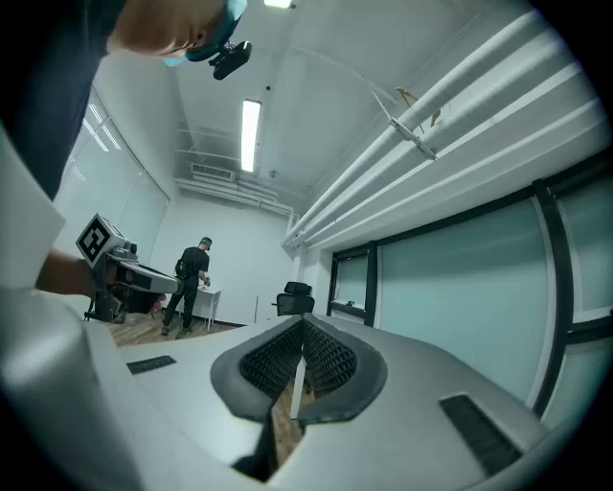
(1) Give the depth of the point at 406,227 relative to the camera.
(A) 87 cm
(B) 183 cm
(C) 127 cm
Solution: C
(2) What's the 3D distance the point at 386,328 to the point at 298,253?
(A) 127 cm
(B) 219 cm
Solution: B
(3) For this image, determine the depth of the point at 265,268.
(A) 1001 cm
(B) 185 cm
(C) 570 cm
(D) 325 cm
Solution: D
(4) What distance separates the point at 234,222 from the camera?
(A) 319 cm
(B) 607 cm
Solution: A
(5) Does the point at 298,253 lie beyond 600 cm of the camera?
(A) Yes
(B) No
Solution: B
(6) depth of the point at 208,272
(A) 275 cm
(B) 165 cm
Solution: A
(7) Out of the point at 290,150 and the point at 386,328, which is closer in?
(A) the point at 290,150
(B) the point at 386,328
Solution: B
